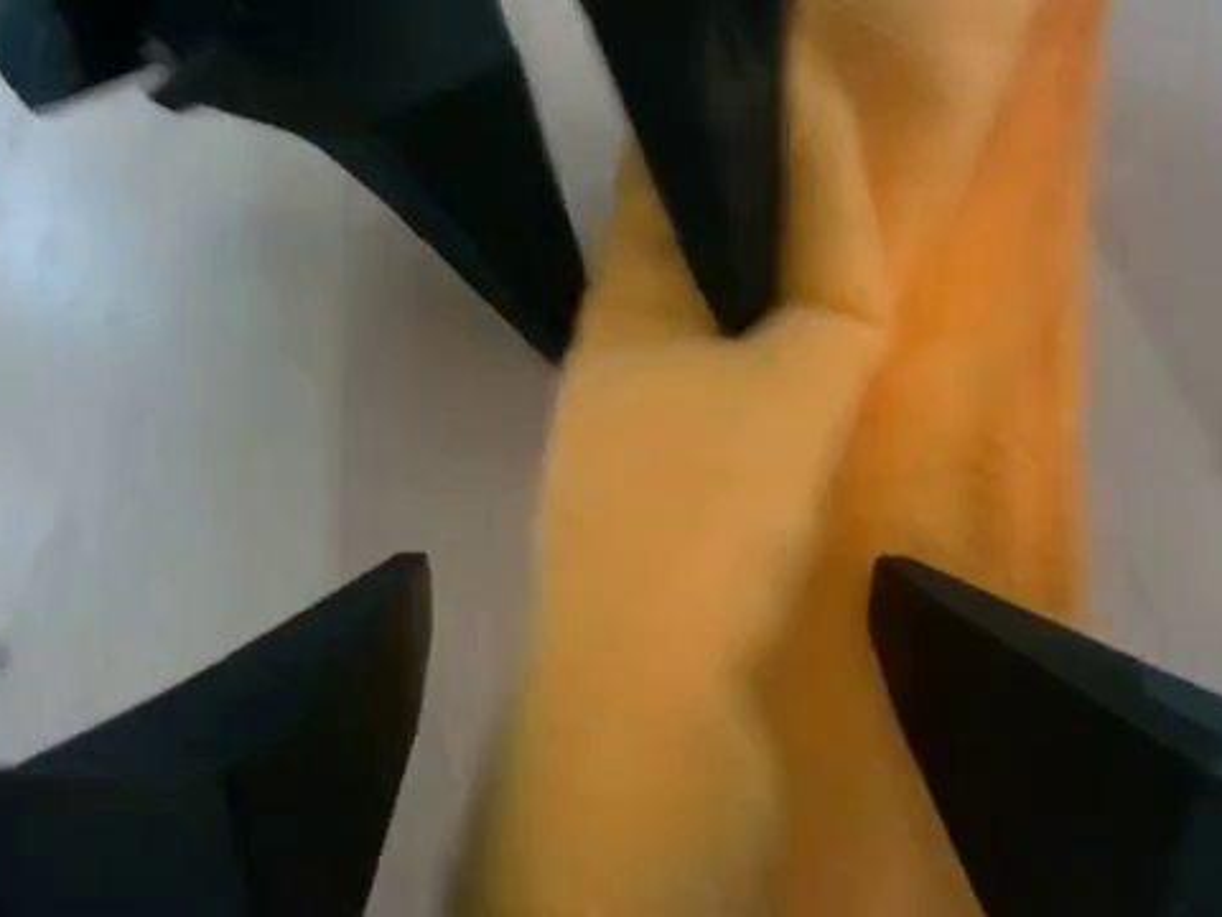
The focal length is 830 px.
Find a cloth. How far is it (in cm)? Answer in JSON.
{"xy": [813, 447], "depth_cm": 12.4}
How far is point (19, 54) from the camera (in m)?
0.155
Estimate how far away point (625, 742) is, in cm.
11.1
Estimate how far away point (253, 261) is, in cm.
18.5
